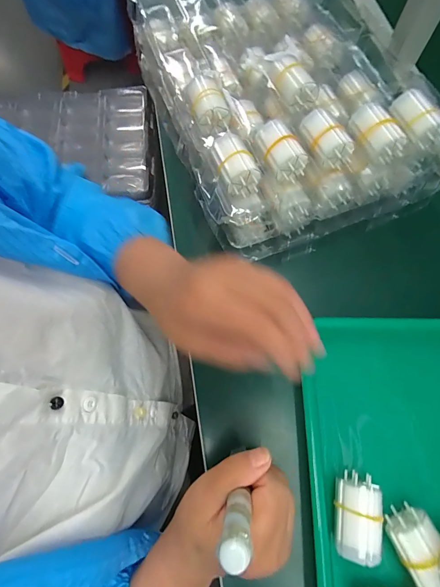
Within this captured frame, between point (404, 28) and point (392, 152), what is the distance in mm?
352

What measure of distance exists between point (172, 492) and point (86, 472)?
23.4 cm

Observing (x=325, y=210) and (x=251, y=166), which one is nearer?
(x=251, y=166)

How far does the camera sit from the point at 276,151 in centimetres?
31.4

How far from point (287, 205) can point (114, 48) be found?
5.505ft

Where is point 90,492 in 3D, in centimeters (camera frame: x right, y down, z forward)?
(-9.1, 13.9, 22.9)

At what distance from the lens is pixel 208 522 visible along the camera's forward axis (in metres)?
0.227

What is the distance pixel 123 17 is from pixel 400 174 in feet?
5.178

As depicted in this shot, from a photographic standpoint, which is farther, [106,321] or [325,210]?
[325,210]

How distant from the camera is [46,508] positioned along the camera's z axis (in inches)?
7.98

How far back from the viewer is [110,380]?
276 millimetres

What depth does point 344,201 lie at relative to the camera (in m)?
0.360

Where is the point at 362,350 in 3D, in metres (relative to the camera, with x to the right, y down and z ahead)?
(0.160, 0.062, 0.354)

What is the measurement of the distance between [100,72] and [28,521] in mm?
1958

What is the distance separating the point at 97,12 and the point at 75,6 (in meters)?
0.115

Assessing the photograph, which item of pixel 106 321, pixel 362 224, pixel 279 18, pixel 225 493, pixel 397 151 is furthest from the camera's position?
pixel 279 18

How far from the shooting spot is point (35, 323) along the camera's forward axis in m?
0.220

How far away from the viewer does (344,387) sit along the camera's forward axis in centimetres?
36.1

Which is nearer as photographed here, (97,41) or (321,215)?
(321,215)

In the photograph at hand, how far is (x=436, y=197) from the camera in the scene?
0.424m

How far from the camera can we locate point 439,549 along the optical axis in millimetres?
268

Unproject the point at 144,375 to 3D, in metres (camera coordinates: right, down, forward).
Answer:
(-0.078, 0.085, 0.337)

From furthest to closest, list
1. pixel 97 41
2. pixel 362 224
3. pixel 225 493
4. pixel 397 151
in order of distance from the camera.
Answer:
1. pixel 97 41
2. pixel 362 224
3. pixel 397 151
4. pixel 225 493
